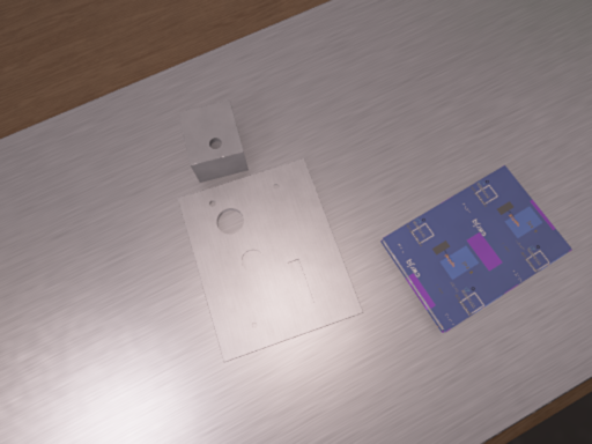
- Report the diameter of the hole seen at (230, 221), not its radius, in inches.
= 1.2
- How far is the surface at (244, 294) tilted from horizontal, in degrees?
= 0
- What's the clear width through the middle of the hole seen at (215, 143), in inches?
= 0.6
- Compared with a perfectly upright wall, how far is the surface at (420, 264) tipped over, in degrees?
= 90
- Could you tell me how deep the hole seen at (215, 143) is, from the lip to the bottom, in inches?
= 0.4
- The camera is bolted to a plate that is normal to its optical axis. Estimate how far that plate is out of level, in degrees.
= 17
